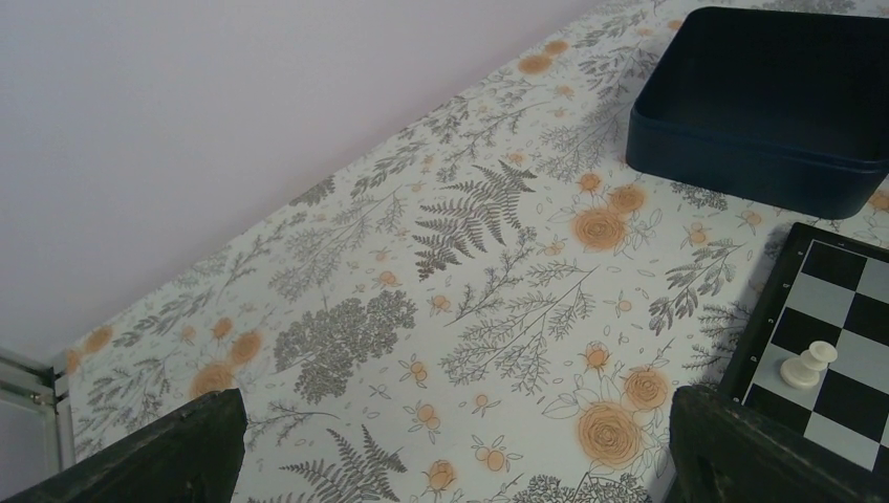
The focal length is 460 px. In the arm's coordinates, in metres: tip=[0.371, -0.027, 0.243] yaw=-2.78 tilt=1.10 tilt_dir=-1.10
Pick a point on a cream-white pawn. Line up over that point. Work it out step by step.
Cream-white pawn: pixel (804, 367)
Where the gripper would land: below the image
Error right in the image ~ 0.167 m
Error up in the image ~ 0.078 m
Image right, in the arm's axes = (cos(yaw), sin(yaw)) = (cos(-2.78), sin(-2.78)) = (-0.935, -0.354)
Image up, in the arm's axes = (-sin(yaw), cos(yaw)) = (0.354, -0.935)
Move = error right * image right + error up * image up = 0.167 * (-0.935, -0.354) + 0.078 * (0.354, -0.935) = (-0.129, -0.132) m
Target = tip + move = (0.371, -0.027) + (-0.129, -0.132) = (0.242, -0.159) m
Length of the move = sqrt((-0.129)**2 + (-0.132)**2) = 0.185 m
Lined up before the move (within 0.02 m)? 0.185 >= 0.02, so no
